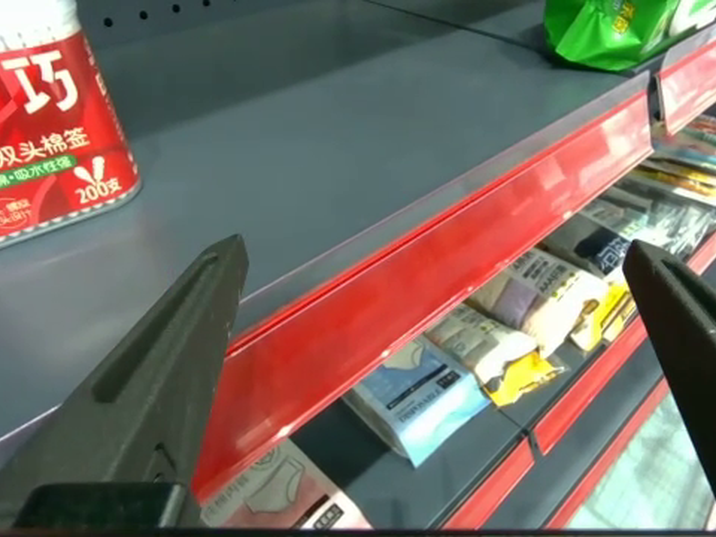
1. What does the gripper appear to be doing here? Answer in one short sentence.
It is held open in front of store shelves, perhaps to pick up or place an item.
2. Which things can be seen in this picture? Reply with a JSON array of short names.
["black gripper fingers", "grey shelves", "red shelf edge strips", "red container with white lettering", "green package", "blue and white package", "pink package", "packages with yellow parts"]
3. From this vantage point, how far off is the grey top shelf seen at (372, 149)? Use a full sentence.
In camera coordinates, the grey top shelf seen at (372, 149) has a depth of 24.0 centimetres.
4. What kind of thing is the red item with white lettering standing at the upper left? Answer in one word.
Container
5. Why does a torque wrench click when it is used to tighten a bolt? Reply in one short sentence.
It clicks to signal that the set torque has been reached.
